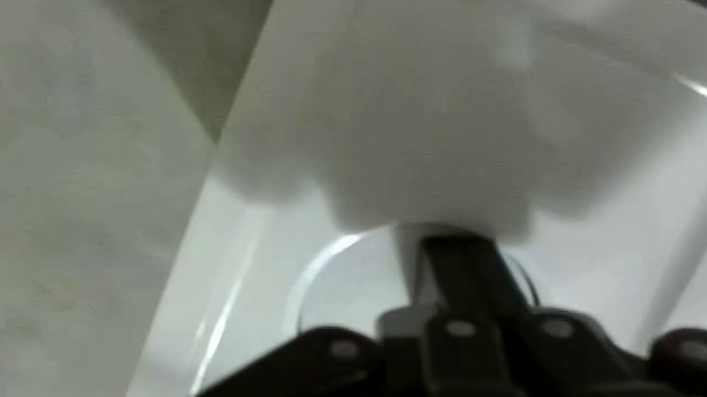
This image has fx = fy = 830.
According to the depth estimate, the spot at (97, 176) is 353mm from the camera.
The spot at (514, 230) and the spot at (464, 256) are 32mm apart.
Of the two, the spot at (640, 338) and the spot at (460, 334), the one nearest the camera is the spot at (460, 334).
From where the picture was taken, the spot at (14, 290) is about 379mm away.
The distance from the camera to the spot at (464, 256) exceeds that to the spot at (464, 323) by 30mm.
